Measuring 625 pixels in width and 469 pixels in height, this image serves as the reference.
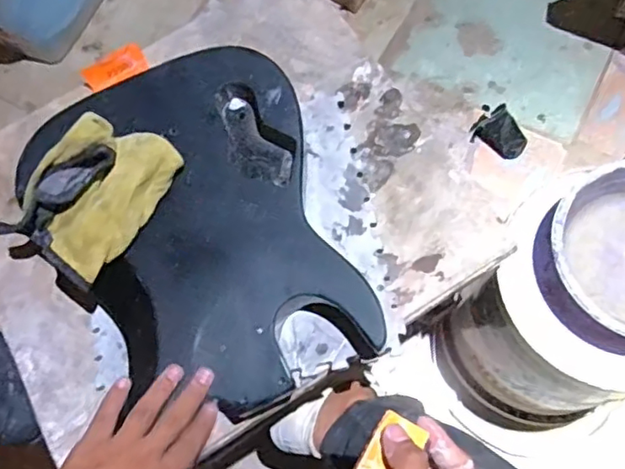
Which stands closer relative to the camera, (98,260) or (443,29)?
(98,260)

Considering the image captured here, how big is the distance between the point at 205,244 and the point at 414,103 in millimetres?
723

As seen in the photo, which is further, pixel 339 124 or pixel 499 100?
pixel 499 100

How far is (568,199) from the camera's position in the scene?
0.641m

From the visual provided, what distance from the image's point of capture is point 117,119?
0.607 m

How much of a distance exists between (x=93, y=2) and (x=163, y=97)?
2.491 ft

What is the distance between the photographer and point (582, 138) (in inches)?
42.96

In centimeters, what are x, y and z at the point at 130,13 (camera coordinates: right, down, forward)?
(-38.6, -46.8, 126.3)

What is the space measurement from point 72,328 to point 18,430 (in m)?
0.113

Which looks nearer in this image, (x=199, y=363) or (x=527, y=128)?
(x=199, y=363)

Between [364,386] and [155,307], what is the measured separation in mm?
286

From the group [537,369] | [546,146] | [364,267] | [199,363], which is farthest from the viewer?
[546,146]

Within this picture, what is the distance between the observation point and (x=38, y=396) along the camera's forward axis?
0.593m

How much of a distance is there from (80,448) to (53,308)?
204mm

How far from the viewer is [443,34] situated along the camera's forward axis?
46.67 inches

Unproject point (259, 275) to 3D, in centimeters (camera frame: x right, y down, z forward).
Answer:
(-5.1, 3.9, 56.1)

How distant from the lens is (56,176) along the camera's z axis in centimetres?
55.7

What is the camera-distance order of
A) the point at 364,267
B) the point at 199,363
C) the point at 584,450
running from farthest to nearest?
the point at 584,450, the point at 364,267, the point at 199,363

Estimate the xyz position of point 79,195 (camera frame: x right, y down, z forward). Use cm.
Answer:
(-22.3, -3.7, 57.0)

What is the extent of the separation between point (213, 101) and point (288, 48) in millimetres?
141

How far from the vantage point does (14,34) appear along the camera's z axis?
1113 millimetres

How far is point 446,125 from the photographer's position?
43.55 inches

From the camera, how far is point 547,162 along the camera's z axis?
1078 millimetres
